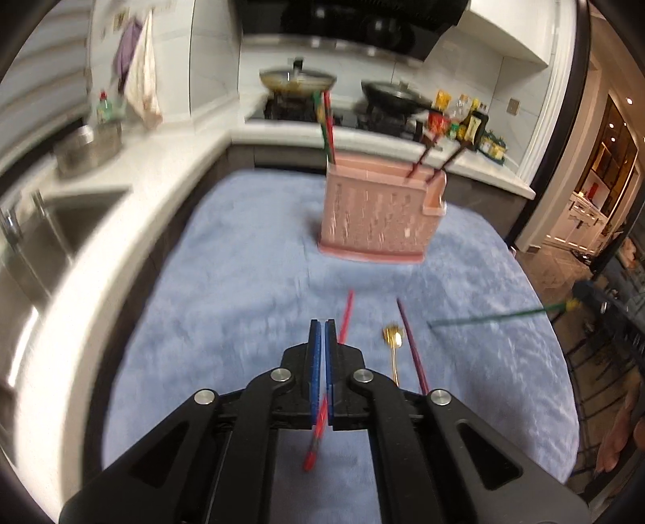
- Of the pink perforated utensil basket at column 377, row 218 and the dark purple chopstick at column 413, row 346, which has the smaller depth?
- The dark purple chopstick.
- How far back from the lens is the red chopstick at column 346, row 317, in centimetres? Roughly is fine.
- 31 cm.
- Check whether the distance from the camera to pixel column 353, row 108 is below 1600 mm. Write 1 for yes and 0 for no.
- 1
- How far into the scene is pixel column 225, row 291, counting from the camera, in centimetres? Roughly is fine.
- 32 cm.
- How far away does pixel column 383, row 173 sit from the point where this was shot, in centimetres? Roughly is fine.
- 35 cm.
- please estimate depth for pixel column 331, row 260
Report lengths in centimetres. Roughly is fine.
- 38 cm.
